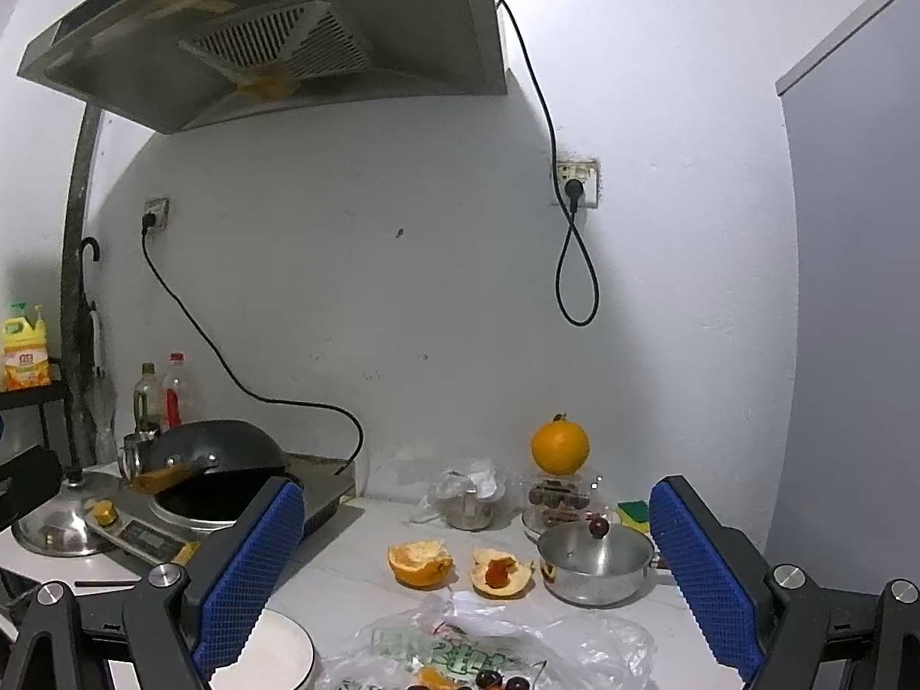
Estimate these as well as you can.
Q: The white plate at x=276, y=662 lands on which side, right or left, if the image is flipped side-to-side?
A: right
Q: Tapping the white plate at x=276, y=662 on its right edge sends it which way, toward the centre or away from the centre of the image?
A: away from the centre
